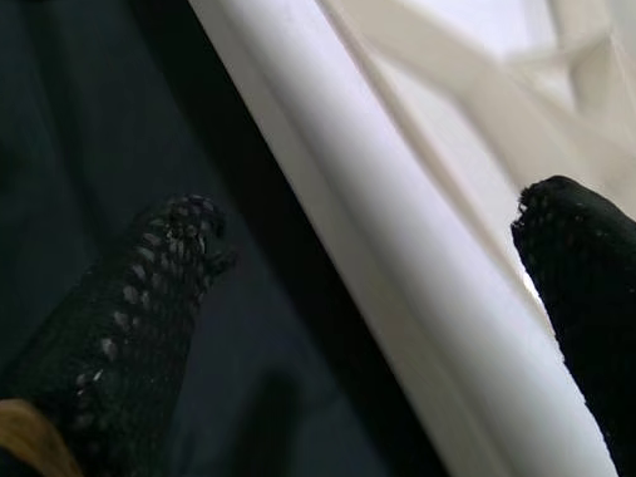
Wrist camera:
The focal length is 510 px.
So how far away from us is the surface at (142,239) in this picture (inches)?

3.0 in

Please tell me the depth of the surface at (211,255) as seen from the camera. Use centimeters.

9.3 cm

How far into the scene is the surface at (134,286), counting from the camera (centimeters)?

7.0 cm

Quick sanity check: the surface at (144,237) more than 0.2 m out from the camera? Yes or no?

no

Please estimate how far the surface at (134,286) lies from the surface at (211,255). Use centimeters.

2.4 cm

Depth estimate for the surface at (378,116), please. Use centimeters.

16.4 cm

